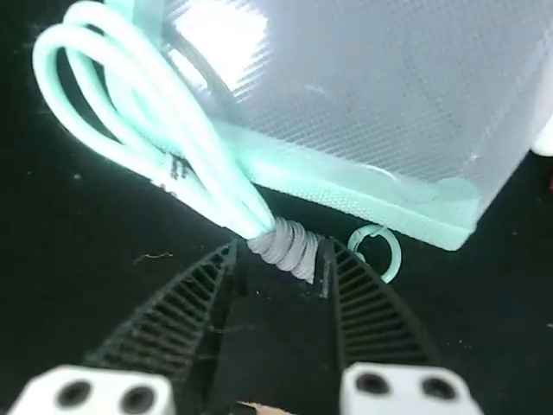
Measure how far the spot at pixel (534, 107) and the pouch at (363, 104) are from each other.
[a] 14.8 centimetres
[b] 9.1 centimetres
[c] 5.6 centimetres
[c] 5.6 centimetres
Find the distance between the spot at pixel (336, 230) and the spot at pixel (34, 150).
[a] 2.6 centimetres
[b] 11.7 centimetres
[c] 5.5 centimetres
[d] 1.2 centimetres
[b] 11.7 centimetres
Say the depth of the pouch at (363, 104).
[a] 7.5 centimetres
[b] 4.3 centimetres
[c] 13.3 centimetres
[c] 13.3 centimetres
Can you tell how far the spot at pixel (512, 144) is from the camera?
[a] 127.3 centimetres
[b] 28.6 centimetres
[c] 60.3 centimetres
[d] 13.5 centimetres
[d] 13.5 centimetres
